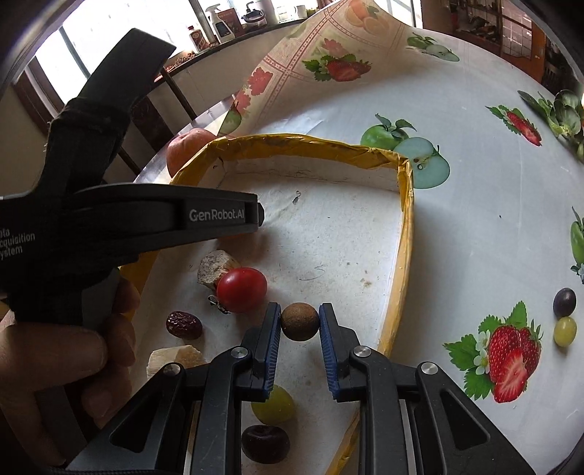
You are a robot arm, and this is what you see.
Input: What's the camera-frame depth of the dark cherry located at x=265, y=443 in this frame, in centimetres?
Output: Approximately 8.8 centimetres.
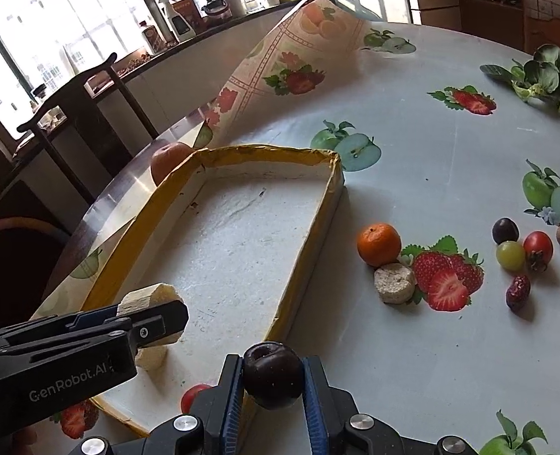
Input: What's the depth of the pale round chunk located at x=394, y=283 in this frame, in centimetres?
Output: Approximately 21.2 centimetres.
